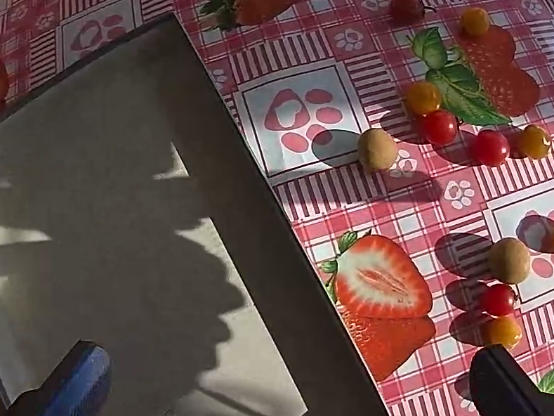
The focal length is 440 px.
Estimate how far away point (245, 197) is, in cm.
26.2
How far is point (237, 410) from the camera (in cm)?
24.0
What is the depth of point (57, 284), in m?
0.26
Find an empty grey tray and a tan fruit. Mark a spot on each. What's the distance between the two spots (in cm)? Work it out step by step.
Empty grey tray: at (157, 275), depth ≈ 25.7 cm
Tan fruit: at (376, 150), depth ≈ 24.5 cm
Gap in the image plane ≈ 15.1 cm
Depth gap = 25.7 - 24.5 = 1.2 cm
Distance = sqrt(gap in the image plane^2 + depth gap^2) = sqrt(15.1^2 + 1.2^2) = 15.1 cm
